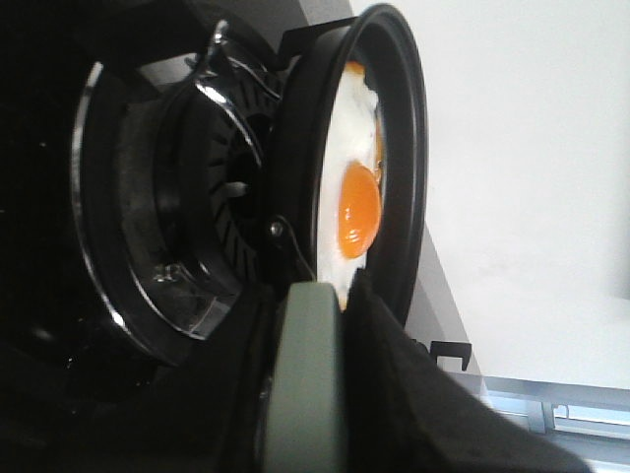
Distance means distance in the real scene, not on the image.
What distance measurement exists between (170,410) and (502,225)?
0.665 m

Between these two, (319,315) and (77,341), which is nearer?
(319,315)

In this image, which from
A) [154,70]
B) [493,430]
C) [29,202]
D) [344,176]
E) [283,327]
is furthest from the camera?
[344,176]

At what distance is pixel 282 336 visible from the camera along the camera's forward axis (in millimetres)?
100

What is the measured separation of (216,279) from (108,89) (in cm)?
8.9

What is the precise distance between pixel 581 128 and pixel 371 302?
48.7 cm

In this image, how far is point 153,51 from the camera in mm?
166

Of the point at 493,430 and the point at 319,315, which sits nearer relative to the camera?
the point at 493,430

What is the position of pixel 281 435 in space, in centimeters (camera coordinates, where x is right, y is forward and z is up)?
(-0.6, 8.0, -3.6)

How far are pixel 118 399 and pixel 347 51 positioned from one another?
6.49 inches

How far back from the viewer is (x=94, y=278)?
0.601 feet

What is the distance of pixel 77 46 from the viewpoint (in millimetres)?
186

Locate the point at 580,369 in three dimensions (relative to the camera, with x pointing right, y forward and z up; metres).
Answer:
(0.556, 1.023, -0.324)

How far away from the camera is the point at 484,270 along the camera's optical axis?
0.782 m

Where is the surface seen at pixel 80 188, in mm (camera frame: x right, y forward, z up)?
(-85, 176, 9)

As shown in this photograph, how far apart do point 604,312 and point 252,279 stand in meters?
0.786

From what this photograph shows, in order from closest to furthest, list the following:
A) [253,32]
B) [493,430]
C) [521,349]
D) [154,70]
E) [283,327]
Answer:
[493,430]
[283,327]
[154,70]
[253,32]
[521,349]

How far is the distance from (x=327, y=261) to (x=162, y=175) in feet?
0.259

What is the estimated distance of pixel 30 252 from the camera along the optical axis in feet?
0.546

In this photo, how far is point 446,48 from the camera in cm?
46.2

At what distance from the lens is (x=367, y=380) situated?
0.090m

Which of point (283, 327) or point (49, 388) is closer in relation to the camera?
point (283, 327)

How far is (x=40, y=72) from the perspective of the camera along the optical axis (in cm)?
17.3
